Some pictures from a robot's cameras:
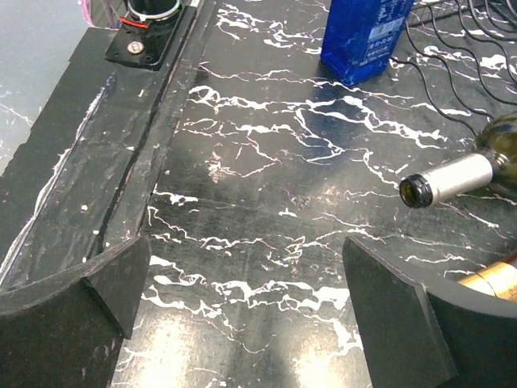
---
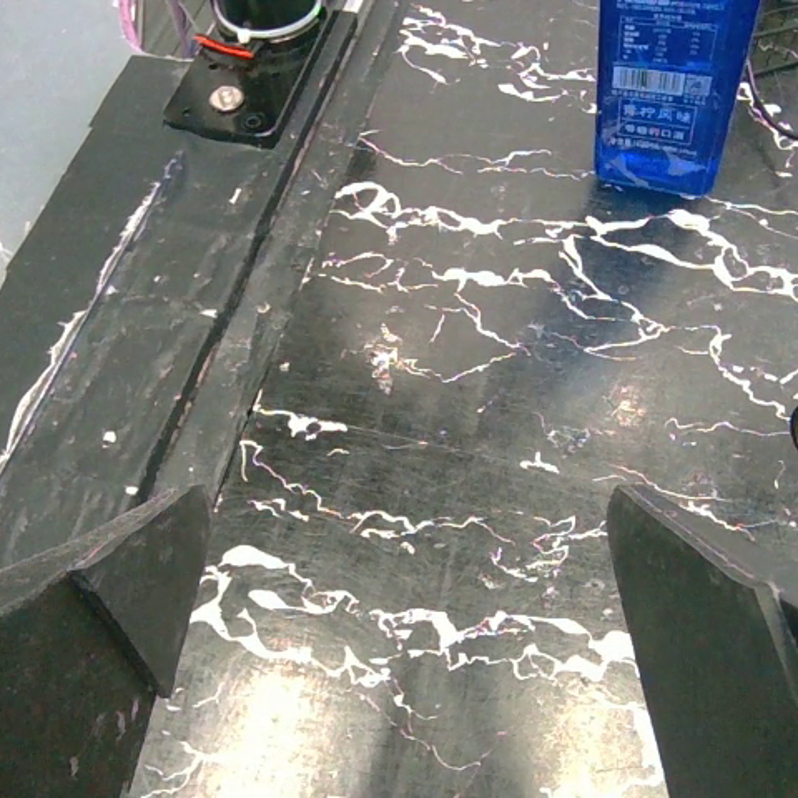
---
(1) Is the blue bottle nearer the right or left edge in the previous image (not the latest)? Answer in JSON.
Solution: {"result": "right"}
